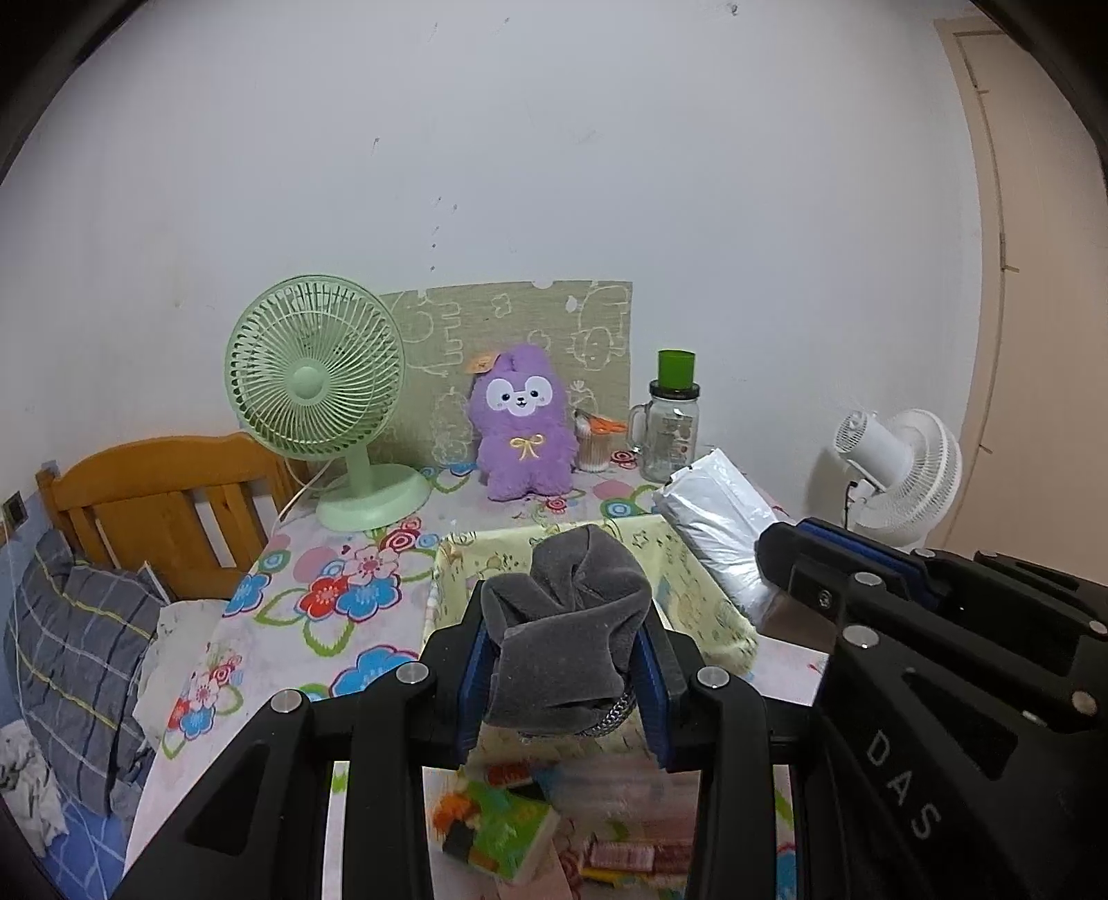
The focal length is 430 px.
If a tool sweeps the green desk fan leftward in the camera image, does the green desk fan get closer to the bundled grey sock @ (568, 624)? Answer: no
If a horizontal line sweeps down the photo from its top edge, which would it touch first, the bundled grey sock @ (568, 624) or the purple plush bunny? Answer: the purple plush bunny
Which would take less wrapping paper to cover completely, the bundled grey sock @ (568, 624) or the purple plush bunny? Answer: the bundled grey sock
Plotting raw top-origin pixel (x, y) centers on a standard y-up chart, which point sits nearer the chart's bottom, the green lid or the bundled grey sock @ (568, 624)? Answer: the green lid
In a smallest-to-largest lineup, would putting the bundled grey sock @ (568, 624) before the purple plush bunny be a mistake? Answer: no
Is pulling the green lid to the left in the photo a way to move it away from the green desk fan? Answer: no
